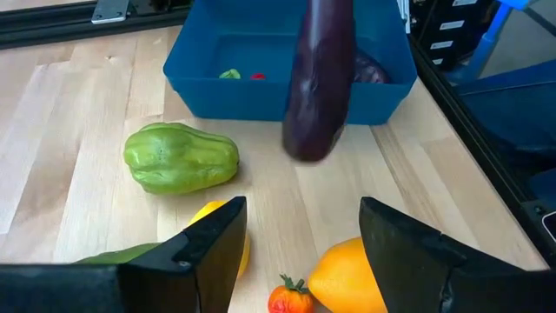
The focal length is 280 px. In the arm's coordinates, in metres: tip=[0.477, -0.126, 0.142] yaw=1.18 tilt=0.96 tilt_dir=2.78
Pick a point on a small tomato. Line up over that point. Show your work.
Small tomato: pixel (291, 298)
Spot straight below the gripper: (302, 285)
Gap right in the image ≈ -0.009 m
Gap up in the image ≈ -0.013 m
Image right, in the arm's axes = (cos(yaw), sin(yaw)) = (cos(1.18), sin(1.18)) = (0.381, 0.925)
Image up, in the arm's axes = (-sin(yaw), cos(yaw)) = (-0.925, 0.381)
Move = gap right * image right + gap up * image up = -0.009 * (0.381, 0.925) + (-0.013) * (-0.925, 0.381) = (0.009, -0.013) m
Goal = tip + move = (0.477, -0.126) + (0.009, -0.013) = (0.486, -0.139) m
Length of the move = sqrt(0.009^2 + (-0.013)^2) = 0.016 m
Lined up before moving (within 0.02 m)? 0.016 < 0.02, so yes
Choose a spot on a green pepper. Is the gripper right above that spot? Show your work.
Green pepper: pixel (181, 156)
Spot straight below the gripper: (302, 285)
Gap right in the image ≈ -0.101 m
Gap up in the image ≈ 0.097 m
Image right, in the arm's axes = (cos(yaw), sin(yaw)) = (cos(1.18), sin(1.18)) = (0.381, 0.925)
Image up, in the arm's axes = (-sin(yaw), cos(yaw)) = (-0.925, 0.381)
Move = gap right * image right + gap up * image up = -0.101 * (0.381, 0.925) + 0.097 * (-0.925, 0.381) = (-0.128, -0.056) m
Goal = tip + move = (0.477, -0.126) + (-0.128, -0.056) = (0.349, -0.182) m
Length of the move = sqrt((-0.128)^2 + (-0.056)^2) = 0.140 m
Lined up (within 0.02 m)? 0.140 >= 0.02, so no
